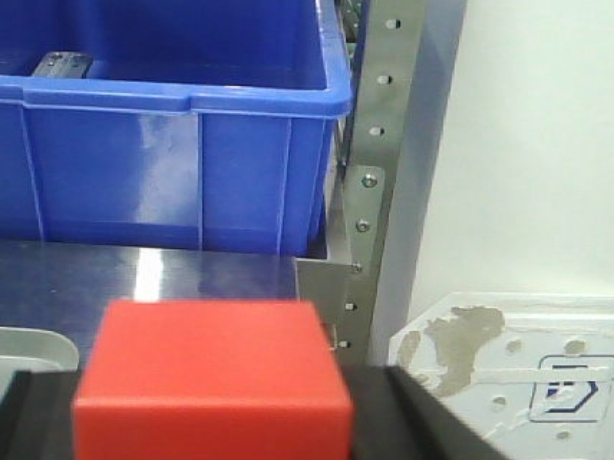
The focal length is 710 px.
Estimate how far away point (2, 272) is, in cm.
54.2
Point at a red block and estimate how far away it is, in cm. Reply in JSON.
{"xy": [211, 449], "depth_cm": 8.1}
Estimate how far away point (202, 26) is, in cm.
92.5
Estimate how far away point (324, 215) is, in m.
0.632
